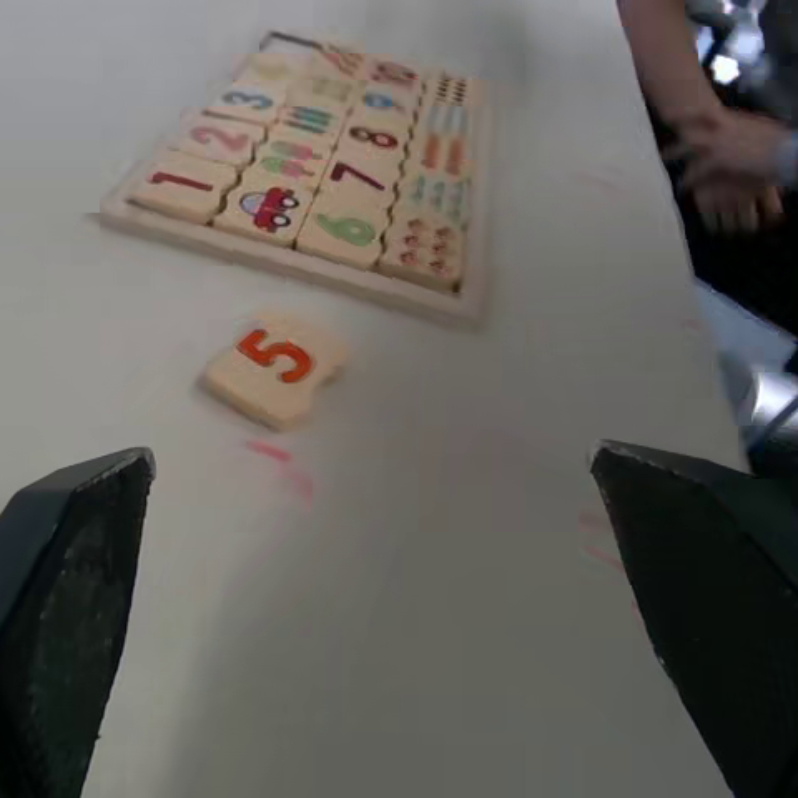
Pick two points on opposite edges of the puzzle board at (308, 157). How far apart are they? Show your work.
Real size ≈ 12.4 cm
Edge pixels: (183, 122), (487, 208)
Apparent size = sqrt((487 - 183)^2 + (208 - 122)^2) = 316 px
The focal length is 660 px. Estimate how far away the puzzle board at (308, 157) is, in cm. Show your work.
Distance = focal length * real size / apparent size = 660 * 12.4 / 316 = 25.9 cm
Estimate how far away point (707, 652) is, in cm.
7.4
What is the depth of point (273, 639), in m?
0.131
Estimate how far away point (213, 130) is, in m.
0.255
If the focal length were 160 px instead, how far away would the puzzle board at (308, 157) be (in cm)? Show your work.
Distance = focal length * real size / apparent size = 160 * 12.4 / 316 = 6.3 cm
